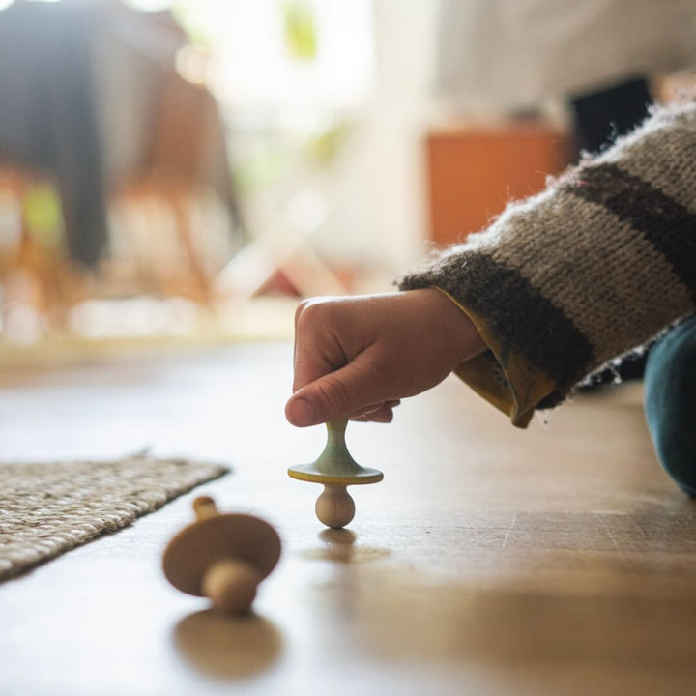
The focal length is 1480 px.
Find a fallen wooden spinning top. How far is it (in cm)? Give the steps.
Location: (221, 557)
Edge pixels: (162, 558), (279, 555)
Size in pixels = √((279 - 162)² + (558 - 555)²) = 117 px
Real size ≈ 5.0 cm
Distance from the camera = focal length × real size / size in pixels = 1480 × 5.0 / 117 = 63.2 cm
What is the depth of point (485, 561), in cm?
70.0
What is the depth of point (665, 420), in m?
0.849
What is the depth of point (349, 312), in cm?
72.3
